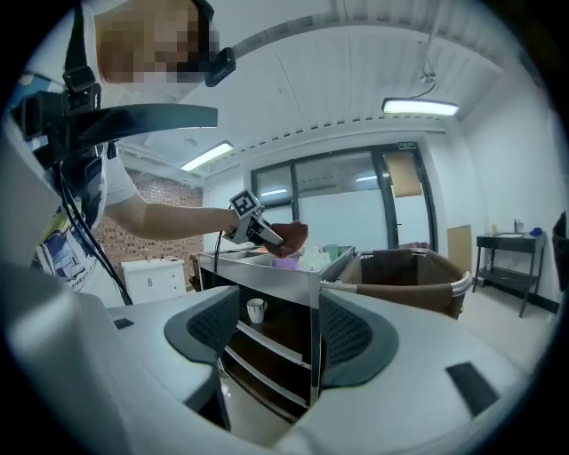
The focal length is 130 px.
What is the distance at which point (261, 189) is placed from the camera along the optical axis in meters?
3.012

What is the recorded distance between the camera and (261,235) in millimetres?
376

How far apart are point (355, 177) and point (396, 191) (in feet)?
2.731

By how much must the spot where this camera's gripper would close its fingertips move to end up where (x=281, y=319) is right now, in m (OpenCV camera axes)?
(-0.006, 0.383, 0.436)

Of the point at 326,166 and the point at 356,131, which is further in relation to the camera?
the point at 326,166

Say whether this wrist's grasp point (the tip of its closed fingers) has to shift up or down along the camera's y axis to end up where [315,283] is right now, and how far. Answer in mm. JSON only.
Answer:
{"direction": "down", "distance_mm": 75}

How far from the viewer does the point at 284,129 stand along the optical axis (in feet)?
6.932

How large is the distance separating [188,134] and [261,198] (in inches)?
76.85

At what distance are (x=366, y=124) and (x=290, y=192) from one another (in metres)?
1.958

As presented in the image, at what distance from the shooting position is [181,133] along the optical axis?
1.717 meters

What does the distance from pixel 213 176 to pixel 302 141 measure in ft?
7.923

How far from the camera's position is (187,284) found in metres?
2.685

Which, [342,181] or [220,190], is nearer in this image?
[342,181]

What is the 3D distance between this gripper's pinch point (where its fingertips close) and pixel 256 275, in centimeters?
31.8

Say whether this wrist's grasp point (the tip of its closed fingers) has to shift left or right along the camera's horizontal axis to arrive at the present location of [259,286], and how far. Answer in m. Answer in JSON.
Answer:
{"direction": "left", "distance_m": 0.070}

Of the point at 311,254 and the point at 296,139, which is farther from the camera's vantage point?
the point at 296,139

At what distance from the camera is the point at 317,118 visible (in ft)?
6.074

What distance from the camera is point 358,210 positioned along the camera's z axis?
2.280 m

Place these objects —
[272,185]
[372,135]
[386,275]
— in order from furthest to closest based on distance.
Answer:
[272,185]
[372,135]
[386,275]

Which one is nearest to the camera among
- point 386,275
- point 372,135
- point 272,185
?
point 386,275

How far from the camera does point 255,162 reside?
2705 mm

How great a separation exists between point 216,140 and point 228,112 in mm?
770

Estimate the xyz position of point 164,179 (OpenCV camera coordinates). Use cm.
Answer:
(-276.4, -104.6, 240.8)

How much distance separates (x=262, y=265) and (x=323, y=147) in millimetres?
2541

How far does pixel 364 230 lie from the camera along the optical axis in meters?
2.228

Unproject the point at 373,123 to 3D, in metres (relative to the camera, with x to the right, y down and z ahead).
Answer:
(1.585, -1.808, 1.763)

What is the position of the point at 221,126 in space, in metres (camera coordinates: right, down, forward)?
(-1.042, -1.646, 1.822)
